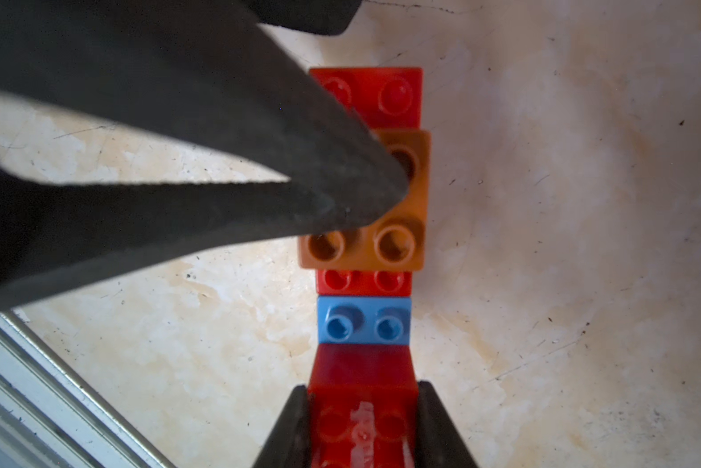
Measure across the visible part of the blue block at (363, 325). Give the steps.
Real span ≈ 1.5 cm
Opposite edges: (363, 343), (364, 297)
Span in the image = sqrt((364 - 363)^2 + (343 - 297)^2) = 46 px
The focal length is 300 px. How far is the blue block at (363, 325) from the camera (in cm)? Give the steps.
Depth = focal length * real span / span in the image = 300 * 1.5 / 46 = 9.8 cm
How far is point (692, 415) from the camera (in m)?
0.193
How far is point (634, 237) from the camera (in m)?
0.168
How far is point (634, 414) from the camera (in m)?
0.195
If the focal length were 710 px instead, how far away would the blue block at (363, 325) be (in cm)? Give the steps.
Depth = focal length * real span / span in the image = 710 * 1.5 / 46 = 23.2 cm
